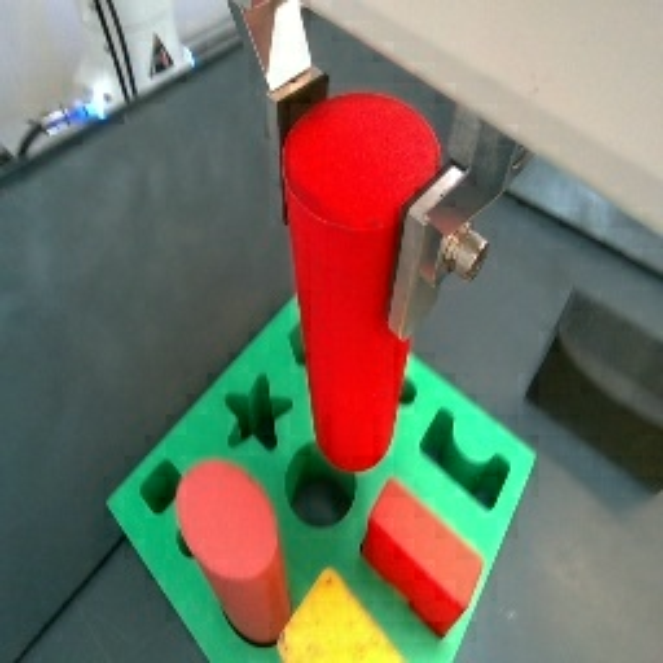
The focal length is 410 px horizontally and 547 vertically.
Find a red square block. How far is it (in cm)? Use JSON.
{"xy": [405, 542], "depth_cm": 22.9}
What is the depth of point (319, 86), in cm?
13.7
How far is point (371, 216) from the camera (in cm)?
11.5
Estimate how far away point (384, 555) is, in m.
0.248
